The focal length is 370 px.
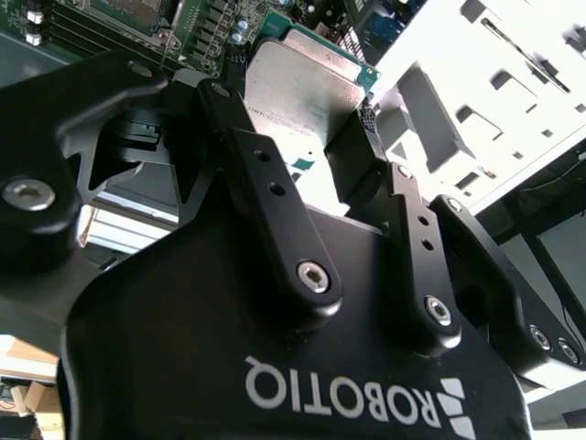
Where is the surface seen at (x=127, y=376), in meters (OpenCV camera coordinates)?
(-0.024, 0.023, 0.053)

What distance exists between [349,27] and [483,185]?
0.320m

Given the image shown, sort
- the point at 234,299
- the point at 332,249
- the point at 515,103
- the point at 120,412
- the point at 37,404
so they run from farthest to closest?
the point at 37,404
the point at 515,103
the point at 332,249
the point at 234,299
the point at 120,412

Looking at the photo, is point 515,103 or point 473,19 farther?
point 515,103

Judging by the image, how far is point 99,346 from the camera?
55mm

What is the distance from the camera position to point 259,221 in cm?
7.6

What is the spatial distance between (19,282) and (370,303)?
0.227 feet

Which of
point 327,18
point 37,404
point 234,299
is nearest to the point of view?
point 234,299

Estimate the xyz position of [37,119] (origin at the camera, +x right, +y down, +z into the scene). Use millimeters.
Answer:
(-53, -21, 75)

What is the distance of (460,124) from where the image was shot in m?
0.410

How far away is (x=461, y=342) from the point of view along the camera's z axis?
3.42 inches

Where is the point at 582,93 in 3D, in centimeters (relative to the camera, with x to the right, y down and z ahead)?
(31.9, -13.6, 39.2)

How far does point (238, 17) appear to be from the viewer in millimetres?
307

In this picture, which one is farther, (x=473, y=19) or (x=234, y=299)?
(x=473, y=19)

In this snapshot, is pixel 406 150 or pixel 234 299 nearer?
pixel 234 299

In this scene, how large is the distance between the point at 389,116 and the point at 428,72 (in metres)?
0.058

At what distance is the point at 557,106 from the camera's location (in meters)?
0.404

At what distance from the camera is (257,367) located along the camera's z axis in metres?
0.062

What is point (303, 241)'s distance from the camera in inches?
2.98

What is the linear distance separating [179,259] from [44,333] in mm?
26

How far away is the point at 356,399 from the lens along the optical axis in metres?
0.065

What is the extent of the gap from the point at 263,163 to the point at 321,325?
0.136 feet

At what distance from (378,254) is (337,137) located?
0.262 feet
